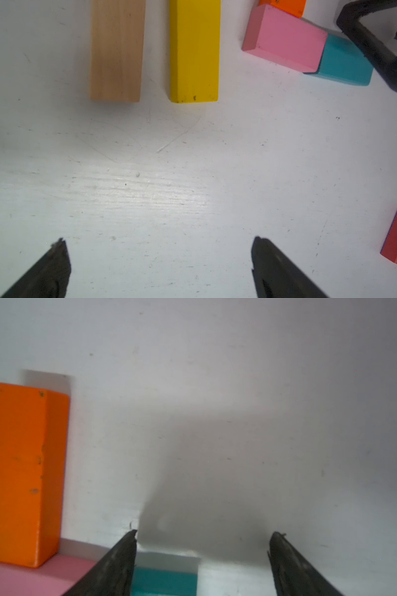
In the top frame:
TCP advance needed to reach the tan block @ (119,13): 7.2cm
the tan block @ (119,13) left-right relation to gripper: Left
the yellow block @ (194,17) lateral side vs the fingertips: Right
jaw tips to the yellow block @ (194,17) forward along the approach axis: 8.5cm
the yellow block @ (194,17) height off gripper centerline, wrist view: 8.1cm up
